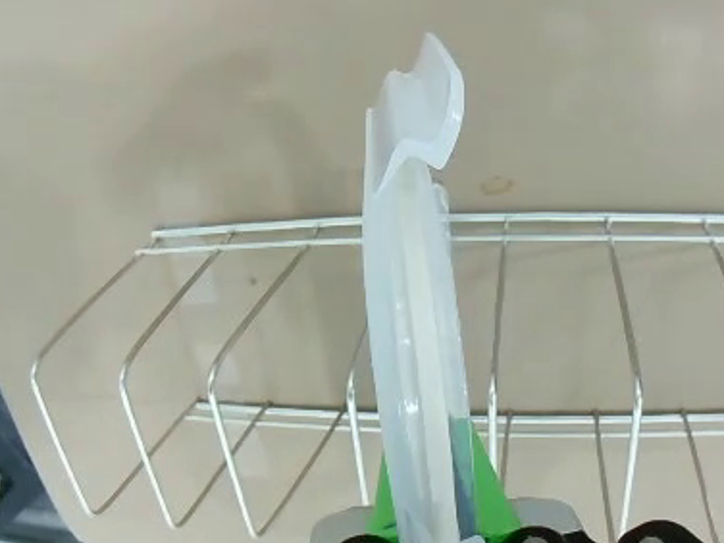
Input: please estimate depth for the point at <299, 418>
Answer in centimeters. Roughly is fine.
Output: 32 cm
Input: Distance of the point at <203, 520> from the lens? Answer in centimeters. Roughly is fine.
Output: 37 cm
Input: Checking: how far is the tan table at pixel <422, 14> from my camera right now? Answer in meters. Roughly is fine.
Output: 0.24 m
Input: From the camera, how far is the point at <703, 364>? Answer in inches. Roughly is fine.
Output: 10 in
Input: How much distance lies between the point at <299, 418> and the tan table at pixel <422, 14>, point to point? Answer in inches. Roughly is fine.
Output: 7 in
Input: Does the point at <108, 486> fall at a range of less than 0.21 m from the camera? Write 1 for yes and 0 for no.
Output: 0
